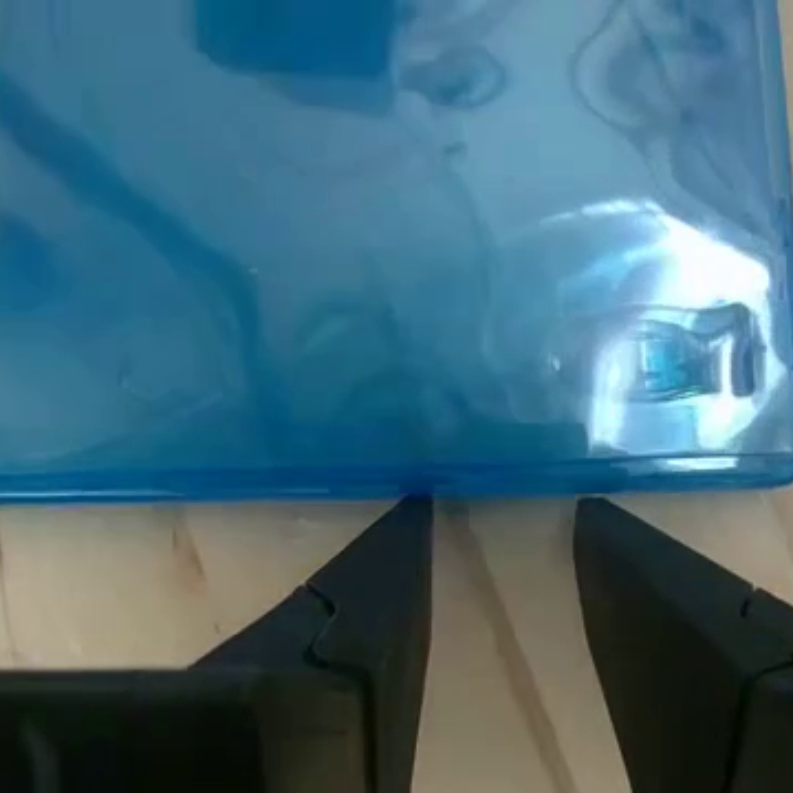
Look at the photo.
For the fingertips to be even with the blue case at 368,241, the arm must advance 0.7 inches.
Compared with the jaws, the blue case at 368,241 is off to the left.
